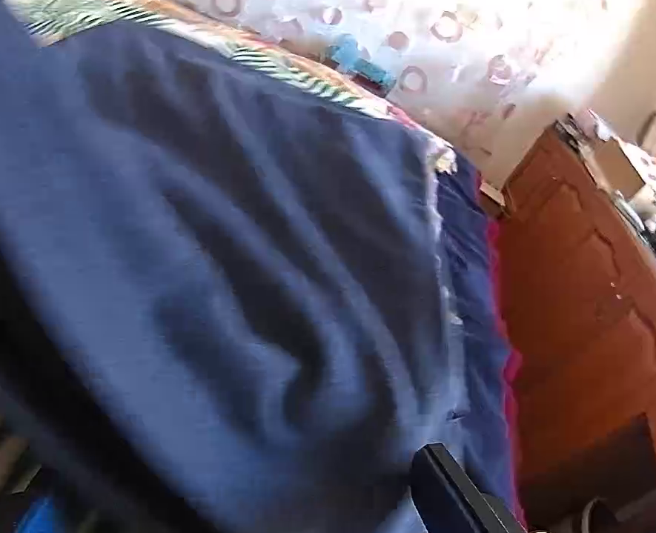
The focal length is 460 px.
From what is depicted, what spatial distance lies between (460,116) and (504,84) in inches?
10.36

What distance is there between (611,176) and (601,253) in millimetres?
378

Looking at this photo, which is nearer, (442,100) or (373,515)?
(373,515)

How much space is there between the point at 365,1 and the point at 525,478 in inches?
72.37

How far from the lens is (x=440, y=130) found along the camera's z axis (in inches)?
78.45

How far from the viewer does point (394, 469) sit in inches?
4.23

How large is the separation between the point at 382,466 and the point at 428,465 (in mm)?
13

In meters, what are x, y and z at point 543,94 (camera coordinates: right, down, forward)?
(0.998, -0.796, 1.823)

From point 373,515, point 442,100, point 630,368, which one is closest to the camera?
point 373,515

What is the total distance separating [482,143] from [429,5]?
668 millimetres

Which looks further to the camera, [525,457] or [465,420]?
[525,457]

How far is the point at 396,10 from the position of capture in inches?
67.58

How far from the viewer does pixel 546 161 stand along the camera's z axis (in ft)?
5.948

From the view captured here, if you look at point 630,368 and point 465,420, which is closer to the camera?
point 465,420

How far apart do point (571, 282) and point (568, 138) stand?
30.54 inches

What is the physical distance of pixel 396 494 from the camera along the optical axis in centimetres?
10.6

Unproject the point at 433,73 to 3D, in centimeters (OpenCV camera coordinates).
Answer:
(48.3, -84.4, 185.1)

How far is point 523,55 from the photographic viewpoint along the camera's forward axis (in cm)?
172.9

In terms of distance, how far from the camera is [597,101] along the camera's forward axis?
5.849 feet

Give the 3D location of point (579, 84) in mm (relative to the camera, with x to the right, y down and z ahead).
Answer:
(1170, -854, 1754)

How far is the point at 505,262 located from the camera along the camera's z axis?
5.833 feet

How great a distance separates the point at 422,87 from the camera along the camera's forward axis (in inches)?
74.59

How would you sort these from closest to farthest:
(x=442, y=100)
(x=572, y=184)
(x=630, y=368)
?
(x=630, y=368), (x=572, y=184), (x=442, y=100)
